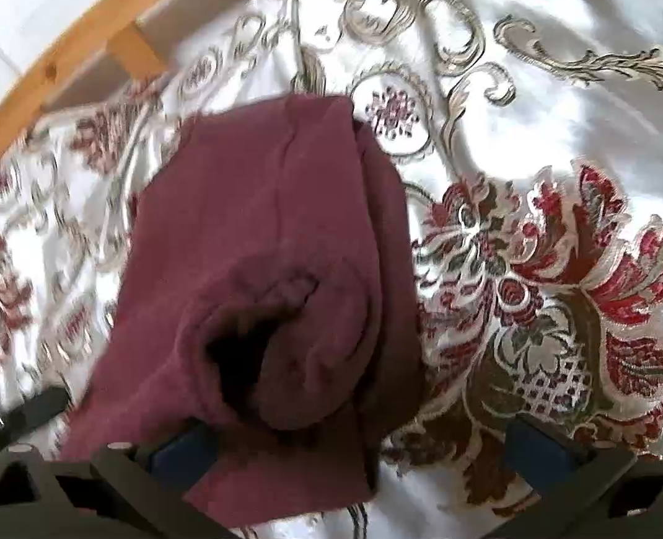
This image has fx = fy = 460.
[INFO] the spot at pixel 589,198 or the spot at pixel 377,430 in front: the spot at pixel 589,198
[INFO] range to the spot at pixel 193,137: 354 mm
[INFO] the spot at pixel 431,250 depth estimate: 236 mm
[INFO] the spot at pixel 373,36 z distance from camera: 314 mm
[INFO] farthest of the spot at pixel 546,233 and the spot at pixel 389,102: the spot at pixel 389,102
